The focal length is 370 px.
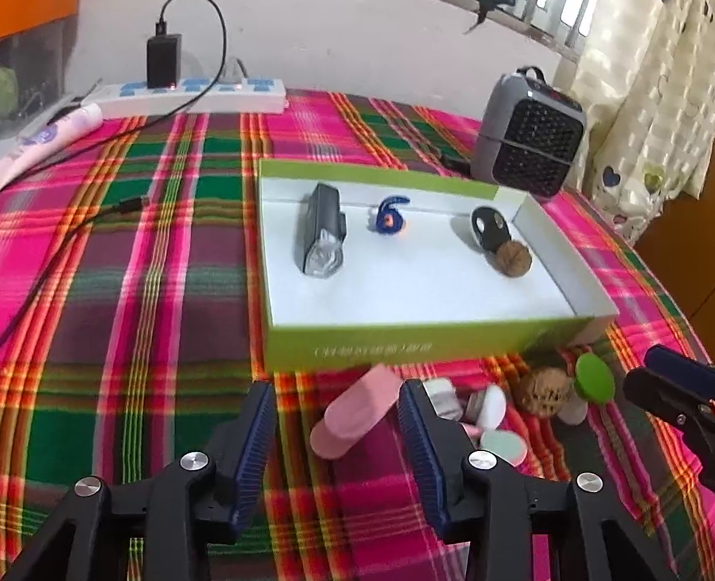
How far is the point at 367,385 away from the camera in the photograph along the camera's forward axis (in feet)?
0.494

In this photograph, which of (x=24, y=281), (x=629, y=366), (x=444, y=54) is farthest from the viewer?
(x=444, y=54)

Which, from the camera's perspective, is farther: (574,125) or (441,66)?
(441,66)

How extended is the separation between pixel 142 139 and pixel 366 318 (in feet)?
0.935

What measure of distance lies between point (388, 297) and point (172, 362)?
127mm

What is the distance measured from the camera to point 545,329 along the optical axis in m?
0.195

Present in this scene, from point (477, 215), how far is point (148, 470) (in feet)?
0.878

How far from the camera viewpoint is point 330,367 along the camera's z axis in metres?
0.171

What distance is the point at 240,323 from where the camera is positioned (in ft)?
0.595

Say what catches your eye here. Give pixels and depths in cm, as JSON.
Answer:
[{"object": "walnut", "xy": [514, 260], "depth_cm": 25.2}, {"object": "black disc", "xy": [490, 229], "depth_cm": 27.2}, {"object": "pink case", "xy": [355, 416], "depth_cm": 13.8}, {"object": "green-walled white tray", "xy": [427, 350], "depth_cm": 18.1}, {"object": "black bike light", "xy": [322, 236], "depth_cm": 19.8}, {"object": "power strip", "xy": [191, 89], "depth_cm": 34.5}]

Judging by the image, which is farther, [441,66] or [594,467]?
[441,66]

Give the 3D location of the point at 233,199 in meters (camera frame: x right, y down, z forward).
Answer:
(-0.089, -0.066, 0.251)

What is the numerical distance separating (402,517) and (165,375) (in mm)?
123

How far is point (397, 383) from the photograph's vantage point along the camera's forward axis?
15.7 cm

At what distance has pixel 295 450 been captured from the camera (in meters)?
0.145

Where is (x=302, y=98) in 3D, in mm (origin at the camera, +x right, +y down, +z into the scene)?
(-72, -262, 452)

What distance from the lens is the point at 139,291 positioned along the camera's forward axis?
17.8 centimetres

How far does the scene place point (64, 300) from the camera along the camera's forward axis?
16.0cm
